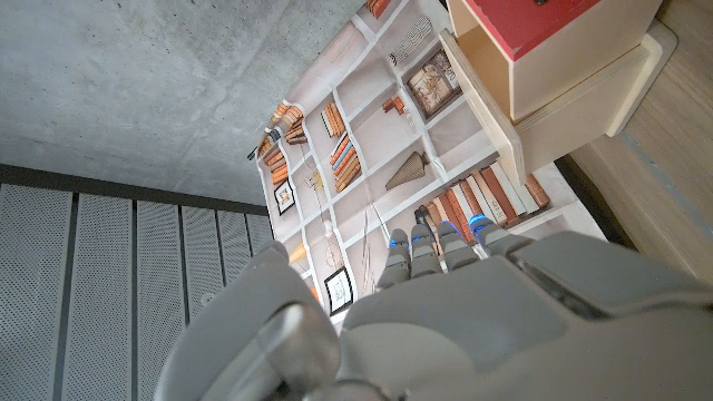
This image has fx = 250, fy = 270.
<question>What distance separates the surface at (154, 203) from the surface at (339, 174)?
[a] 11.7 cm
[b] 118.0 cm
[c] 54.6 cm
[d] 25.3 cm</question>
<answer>b</answer>
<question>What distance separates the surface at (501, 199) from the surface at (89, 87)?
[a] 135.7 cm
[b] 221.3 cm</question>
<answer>a</answer>
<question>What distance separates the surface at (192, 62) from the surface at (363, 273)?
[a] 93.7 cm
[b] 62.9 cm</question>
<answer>a</answer>
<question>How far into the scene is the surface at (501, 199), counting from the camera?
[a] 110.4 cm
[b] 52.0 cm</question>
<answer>b</answer>
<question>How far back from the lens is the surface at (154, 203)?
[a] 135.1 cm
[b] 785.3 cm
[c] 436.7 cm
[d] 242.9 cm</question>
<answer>a</answer>
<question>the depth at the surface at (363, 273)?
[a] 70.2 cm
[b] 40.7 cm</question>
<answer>a</answer>
